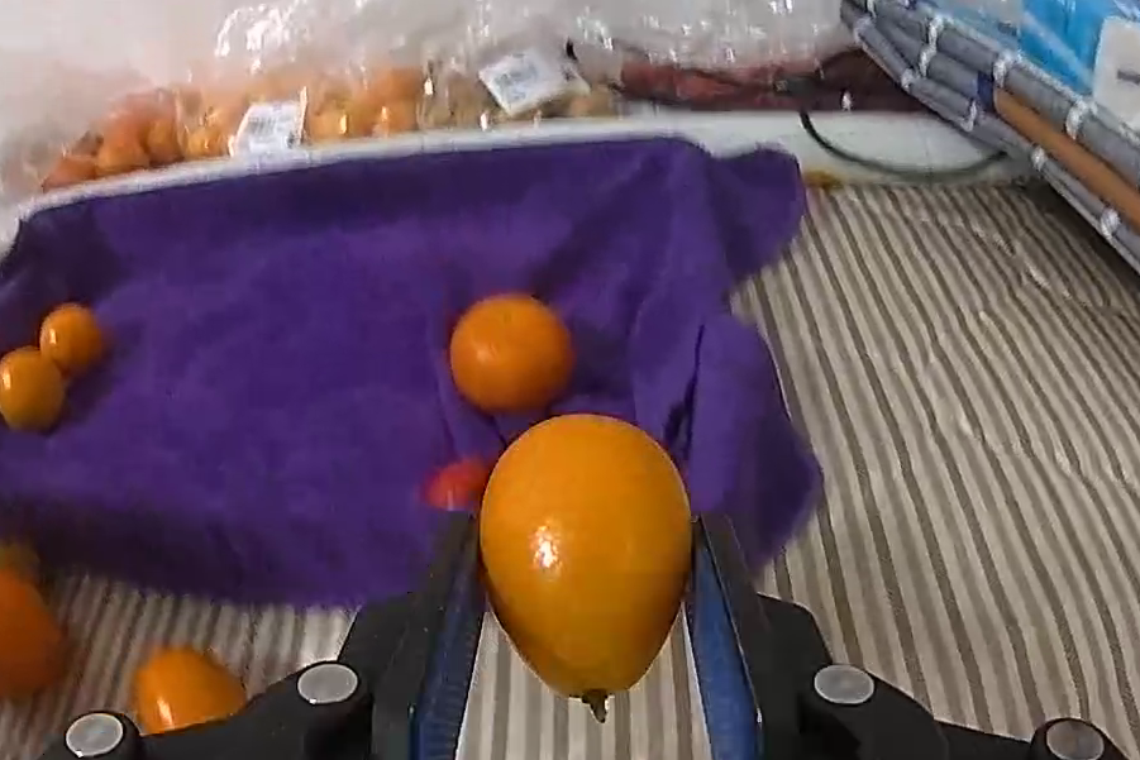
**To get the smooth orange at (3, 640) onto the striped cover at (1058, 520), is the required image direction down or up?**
up

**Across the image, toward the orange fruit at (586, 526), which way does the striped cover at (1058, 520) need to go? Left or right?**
left

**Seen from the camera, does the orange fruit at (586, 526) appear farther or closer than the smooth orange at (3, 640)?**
closer

